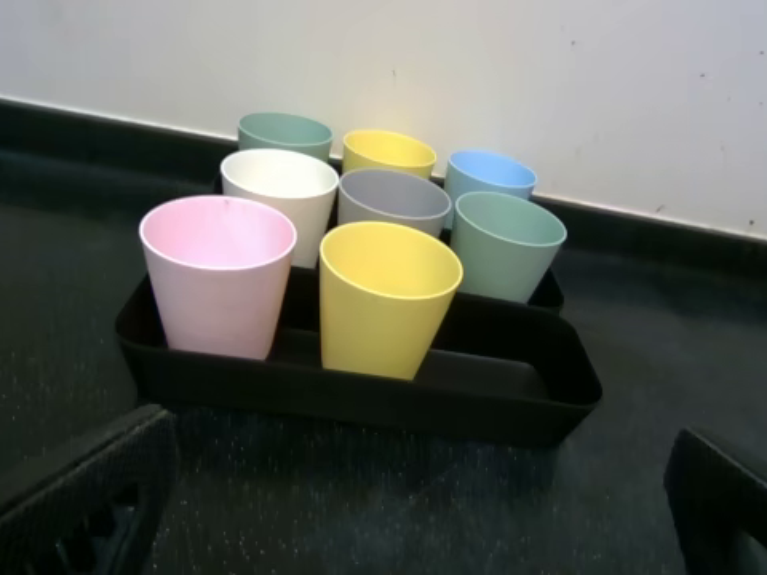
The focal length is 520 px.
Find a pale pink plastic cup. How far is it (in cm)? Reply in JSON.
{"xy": [218, 272], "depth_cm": 23.8}
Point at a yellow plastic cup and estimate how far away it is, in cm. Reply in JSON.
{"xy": [387, 296], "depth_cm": 24.7}
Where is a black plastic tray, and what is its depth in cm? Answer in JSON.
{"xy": [376, 401], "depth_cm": 27.4}
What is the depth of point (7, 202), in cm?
40.4
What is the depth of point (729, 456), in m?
0.084
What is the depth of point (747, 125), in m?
0.496
